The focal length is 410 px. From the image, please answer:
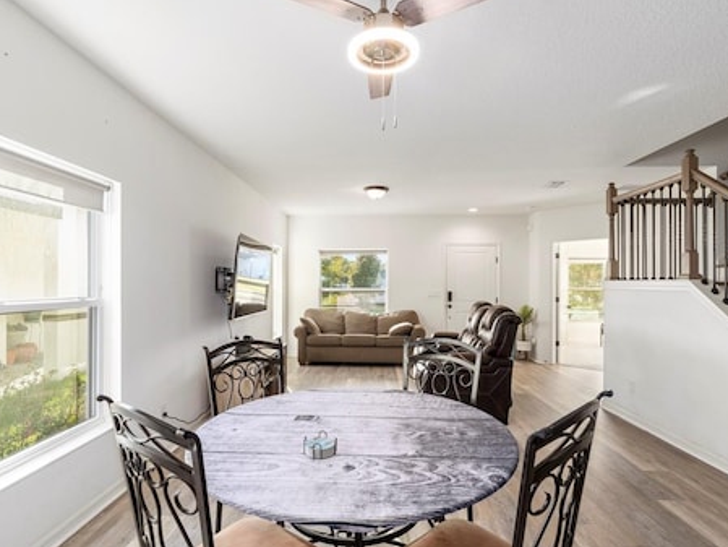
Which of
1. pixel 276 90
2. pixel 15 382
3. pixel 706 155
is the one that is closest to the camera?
pixel 15 382

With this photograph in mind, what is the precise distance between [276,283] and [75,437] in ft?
16.1

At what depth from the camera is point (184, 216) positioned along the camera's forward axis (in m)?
3.46

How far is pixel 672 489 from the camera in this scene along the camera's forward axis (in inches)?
104

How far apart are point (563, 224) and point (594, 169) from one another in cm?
238

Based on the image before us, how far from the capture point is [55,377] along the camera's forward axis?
2339 millimetres

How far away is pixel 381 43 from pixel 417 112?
1426 millimetres

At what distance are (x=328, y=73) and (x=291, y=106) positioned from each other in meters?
0.54

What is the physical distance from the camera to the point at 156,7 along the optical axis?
71.7 inches

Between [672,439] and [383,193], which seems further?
[383,193]

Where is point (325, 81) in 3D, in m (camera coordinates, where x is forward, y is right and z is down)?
(2.51, -0.24, -1.17)

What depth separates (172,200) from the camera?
3.26 m

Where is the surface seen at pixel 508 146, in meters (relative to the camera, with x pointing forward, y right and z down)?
(3.75, 1.32, -1.16)

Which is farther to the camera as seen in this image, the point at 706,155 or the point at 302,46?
the point at 706,155

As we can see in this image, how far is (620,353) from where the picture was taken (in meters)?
4.15

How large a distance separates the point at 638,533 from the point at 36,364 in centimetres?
338

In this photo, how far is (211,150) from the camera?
3.83m

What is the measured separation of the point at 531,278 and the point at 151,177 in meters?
6.47

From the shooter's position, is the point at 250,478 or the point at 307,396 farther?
the point at 307,396

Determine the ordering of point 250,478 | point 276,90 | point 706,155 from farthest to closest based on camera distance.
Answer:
point 706,155
point 276,90
point 250,478

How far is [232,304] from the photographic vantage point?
423 cm

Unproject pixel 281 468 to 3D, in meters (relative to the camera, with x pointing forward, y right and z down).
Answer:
(1.29, -0.26, 0.62)

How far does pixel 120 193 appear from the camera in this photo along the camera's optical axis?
261 cm
